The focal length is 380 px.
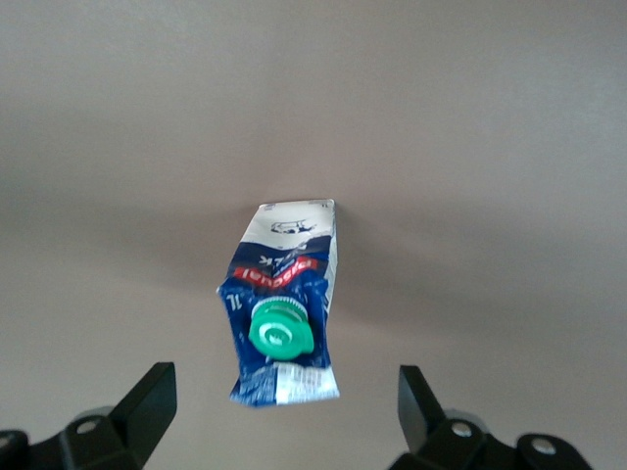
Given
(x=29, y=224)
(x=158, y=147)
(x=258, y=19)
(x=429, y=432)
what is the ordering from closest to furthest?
(x=429, y=432) → (x=258, y=19) → (x=158, y=147) → (x=29, y=224)

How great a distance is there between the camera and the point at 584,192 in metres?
0.367

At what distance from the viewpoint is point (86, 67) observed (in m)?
0.343

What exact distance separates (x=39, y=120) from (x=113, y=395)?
323 mm

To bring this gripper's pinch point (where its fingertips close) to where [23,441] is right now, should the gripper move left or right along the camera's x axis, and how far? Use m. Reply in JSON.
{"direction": "left", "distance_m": 0.089}

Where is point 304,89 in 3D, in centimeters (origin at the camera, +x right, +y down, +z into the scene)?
(-1.1, -13.4, 34.4)

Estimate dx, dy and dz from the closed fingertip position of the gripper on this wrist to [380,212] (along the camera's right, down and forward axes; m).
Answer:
(0.075, -0.083, 0.216)

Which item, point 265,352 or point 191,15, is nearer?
point 265,352

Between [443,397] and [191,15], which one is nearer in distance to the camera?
[191,15]

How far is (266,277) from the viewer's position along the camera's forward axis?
0.746 feet

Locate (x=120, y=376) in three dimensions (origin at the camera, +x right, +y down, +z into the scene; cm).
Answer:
(-23.5, 16.9, 45.3)

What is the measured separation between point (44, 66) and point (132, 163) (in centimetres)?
11.2

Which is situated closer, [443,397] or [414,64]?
[414,64]

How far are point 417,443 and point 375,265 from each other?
11.09 inches

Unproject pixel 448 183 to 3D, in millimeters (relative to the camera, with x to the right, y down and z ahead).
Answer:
(129, -52, 368)

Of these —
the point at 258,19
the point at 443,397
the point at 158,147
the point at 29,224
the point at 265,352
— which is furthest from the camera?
the point at 443,397

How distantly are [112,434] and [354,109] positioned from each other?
311mm

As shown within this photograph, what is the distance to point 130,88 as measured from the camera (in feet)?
1.141

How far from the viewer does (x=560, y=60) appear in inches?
13.01

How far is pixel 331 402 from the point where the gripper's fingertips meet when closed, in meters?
0.326

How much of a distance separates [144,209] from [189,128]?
0.315 ft

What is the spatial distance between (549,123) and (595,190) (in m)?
0.084

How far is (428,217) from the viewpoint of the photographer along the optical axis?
1.246 ft

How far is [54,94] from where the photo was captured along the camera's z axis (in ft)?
1.153

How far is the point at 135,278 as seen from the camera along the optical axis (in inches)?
16.16

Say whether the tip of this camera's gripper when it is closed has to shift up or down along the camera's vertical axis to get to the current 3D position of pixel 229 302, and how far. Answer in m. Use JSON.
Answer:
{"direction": "up", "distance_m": 0.024}

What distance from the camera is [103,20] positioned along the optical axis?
330 millimetres
